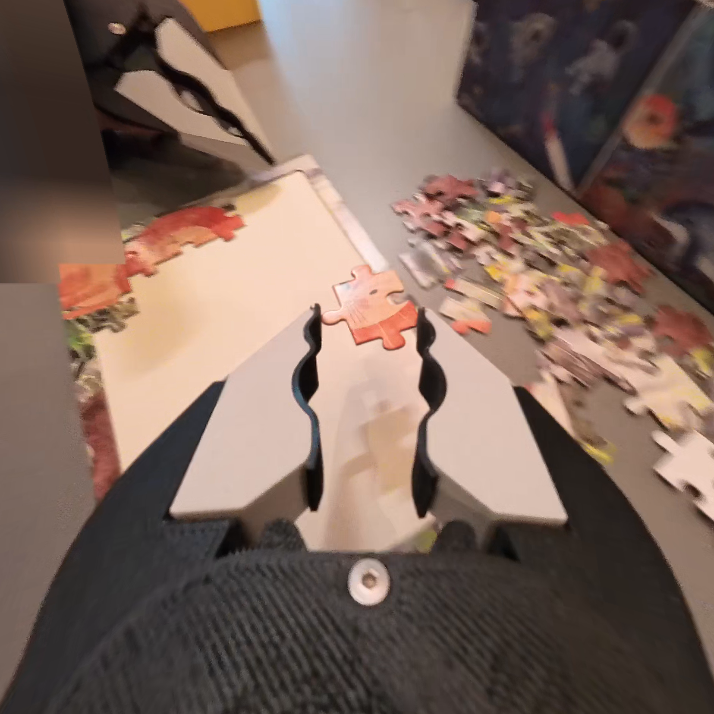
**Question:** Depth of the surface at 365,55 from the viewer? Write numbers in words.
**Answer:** thirty-four centimetres

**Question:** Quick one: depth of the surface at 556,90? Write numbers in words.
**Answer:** twenty-three centimetres

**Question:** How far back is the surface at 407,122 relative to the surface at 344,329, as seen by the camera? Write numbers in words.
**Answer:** seven centimetres

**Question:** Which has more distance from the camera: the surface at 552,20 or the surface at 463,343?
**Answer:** the surface at 552,20

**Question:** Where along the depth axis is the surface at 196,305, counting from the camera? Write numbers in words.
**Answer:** twenty-four centimetres

